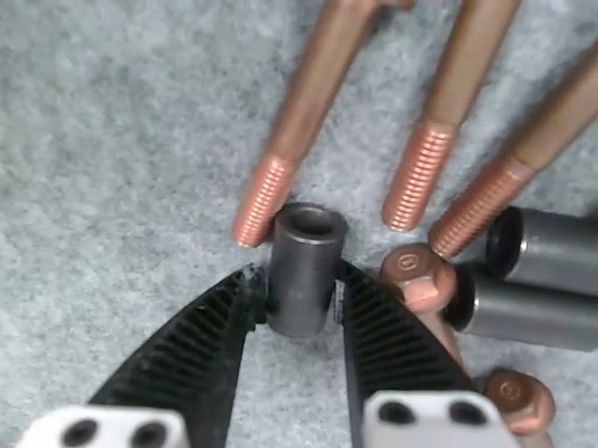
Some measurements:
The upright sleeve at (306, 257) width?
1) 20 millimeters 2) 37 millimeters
1
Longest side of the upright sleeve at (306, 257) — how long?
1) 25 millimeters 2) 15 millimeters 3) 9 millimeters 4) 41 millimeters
4
